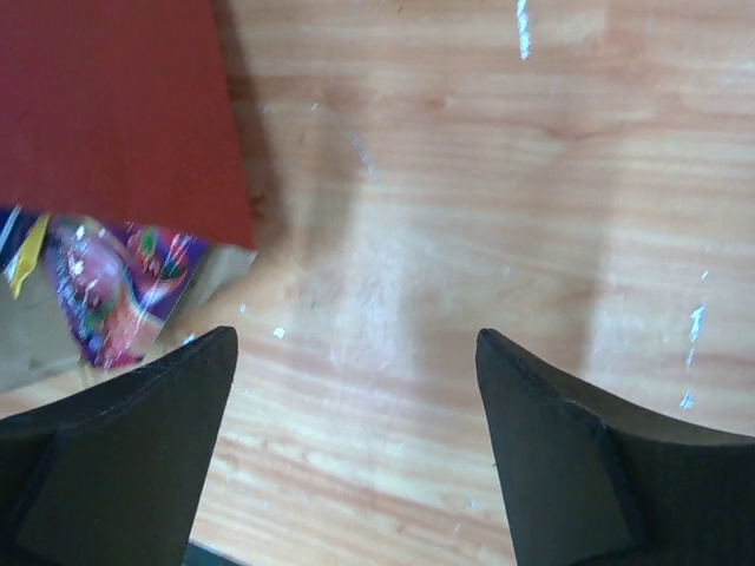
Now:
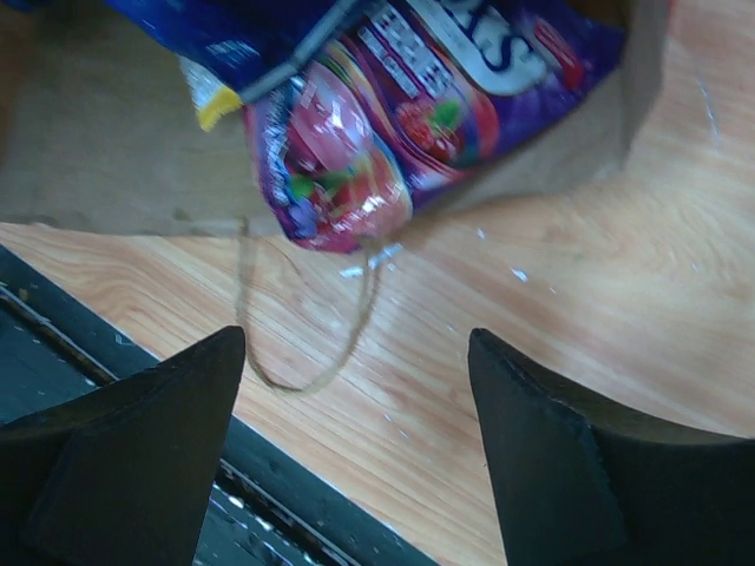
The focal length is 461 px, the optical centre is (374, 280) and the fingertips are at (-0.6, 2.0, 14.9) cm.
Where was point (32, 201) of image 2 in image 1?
out of view
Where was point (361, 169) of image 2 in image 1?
[117, 297]
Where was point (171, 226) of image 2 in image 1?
[29, 375]
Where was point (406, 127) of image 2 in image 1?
[134, 257]
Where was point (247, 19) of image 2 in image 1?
out of view
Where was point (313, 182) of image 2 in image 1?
[97, 314]
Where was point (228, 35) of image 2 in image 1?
out of view
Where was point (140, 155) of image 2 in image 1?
out of view
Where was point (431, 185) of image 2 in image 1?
[157, 298]
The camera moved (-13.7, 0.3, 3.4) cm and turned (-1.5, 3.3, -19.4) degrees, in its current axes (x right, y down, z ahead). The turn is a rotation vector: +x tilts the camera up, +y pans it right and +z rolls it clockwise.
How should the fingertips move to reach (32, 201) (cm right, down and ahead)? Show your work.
In image 1: out of view, so can't triangulate
Estimated depth ≈ 23.7 cm
Right of the camera ≈ -17.9 cm
Down from the camera ≈ -4.1 cm
From the fingertips = (right, down, depth) - fingertips = (-17.9, -4.1, 23.7) - (-0.6, 2.0, 14.9) = (-17.3, -6.1, 8.8) cm
Between the fingers? no
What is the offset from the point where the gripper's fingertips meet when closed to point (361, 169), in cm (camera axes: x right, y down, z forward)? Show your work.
In image 1: (117, 297)
Lens distortion: small
Without the rotation = (117, 297) rotated by (1.5, -3.3, 19.4) degrees = (92, 192)
Shift in x = 92 - 361 = -269 px
Pixels from centre = 92 - 374 = -282 px
Depth = (focal length × move right - pixels from centre × move ahead) / shift = (461 × (-13.7) - (-282) × 3.4) / (-269) = (-6315.7 - (-958.8)) / (-269) = -5356.9 / (-269) = 19.9 cm
Right of the camera = (x - centre x) × depth / focal length = (361 - 374) × 19.9 / 461 = -0.6 cm
Down from the camera = (y - centre y) × depth / focal length = (169 - 280) × 19.9 / 461 = -4.8 cm
From the fingertips = (right, down, depth) - fingertips = (-0.6, -4.8, 19.9) - (-0.6, 2.0, 14.9) = (0.0, -6.8, 5.0) cm
Between the fingers? no
